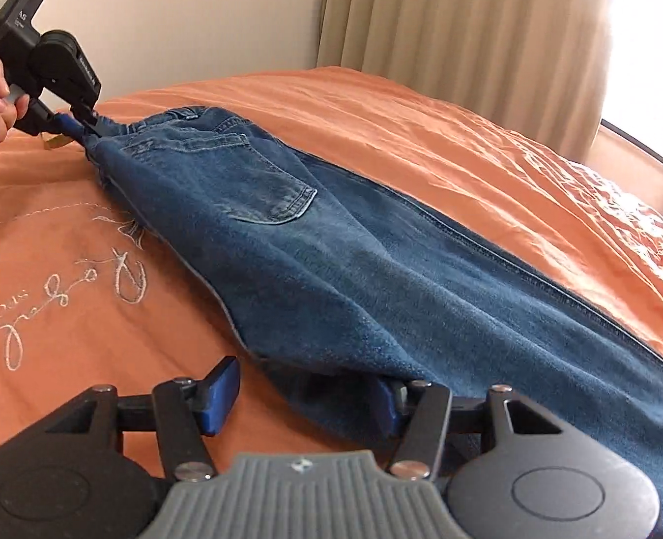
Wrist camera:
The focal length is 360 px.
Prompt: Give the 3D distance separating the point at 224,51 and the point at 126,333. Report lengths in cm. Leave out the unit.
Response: 134

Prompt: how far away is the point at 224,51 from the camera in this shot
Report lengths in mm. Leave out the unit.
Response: 1162

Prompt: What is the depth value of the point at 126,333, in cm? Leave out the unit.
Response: 18

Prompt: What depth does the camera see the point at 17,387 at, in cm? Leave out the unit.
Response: 13

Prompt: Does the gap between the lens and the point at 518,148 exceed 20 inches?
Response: yep

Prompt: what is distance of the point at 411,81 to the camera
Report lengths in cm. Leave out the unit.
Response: 150

